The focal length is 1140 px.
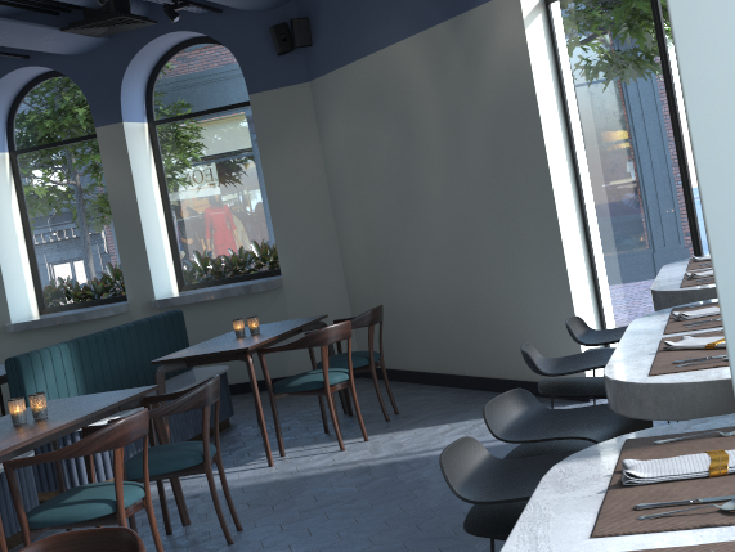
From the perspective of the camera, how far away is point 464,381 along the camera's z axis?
865 cm

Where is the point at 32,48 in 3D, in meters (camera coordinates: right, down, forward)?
(-2.93, -2.00, 10.09)

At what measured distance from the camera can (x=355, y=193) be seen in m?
9.72

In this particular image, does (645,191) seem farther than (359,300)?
No

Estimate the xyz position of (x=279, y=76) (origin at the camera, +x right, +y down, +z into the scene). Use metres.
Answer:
(-0.78, -1.79, 10.21)

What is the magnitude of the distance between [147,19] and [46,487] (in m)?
4.49

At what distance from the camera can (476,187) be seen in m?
8.02

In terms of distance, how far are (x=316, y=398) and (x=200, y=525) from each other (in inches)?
141

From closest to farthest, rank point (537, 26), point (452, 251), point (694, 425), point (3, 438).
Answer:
point (694, 425) < point (3, 438) < point (537, 26) < point (452, 251)

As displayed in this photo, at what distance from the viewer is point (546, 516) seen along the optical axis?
5.16 feet

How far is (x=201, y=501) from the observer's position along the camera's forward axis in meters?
6.58

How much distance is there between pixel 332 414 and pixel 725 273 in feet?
17.8

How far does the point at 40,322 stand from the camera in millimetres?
10881

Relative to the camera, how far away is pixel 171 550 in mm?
5659

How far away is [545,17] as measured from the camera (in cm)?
725

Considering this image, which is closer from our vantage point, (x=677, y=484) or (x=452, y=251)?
(x=677, y=484)

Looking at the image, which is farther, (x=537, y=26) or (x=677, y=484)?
(x=537, y=26)

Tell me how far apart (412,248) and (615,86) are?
8.68 feet

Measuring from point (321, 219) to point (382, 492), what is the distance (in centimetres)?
457

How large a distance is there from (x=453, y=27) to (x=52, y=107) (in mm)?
5204

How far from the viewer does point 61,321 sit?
10.8 metres

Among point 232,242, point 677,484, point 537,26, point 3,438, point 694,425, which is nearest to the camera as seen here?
point 677,484

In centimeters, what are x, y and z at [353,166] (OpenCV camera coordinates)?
(-12, -93, 967)
